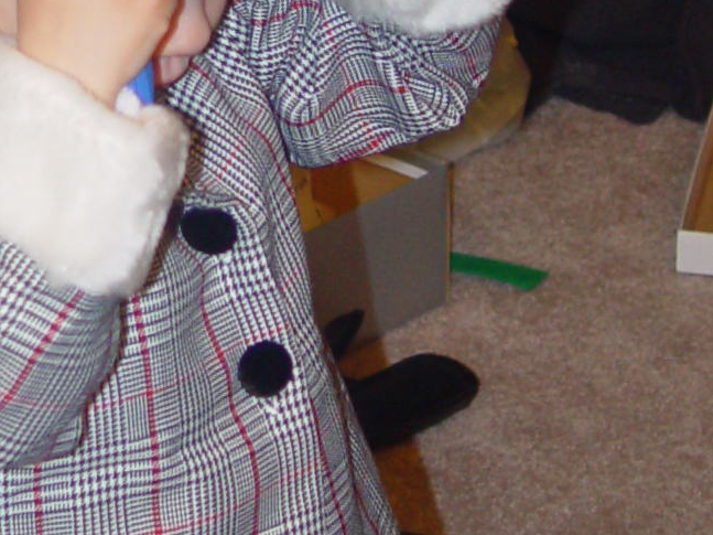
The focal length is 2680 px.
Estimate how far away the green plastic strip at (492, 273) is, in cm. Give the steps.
Opposite edges: (449, 259), (544, 282)
True size ≈ 6.9 cm
Apparent size = √((544 - 449)² + (282 - 259)²) = 98 px
Distance = focal length · true size / apparent size = 2680 · 6.9 / 98 = 188.7 cm
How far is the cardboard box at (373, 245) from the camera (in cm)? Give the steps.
Opposite edges: (373, 157), (373, 336)
True size ≈ 12.1 cm
Apparent size = 336 - 157 = 179 px
Distance = focal length · true size / apparent size = 2680 · 12.1 / 179 = 181.2 cm
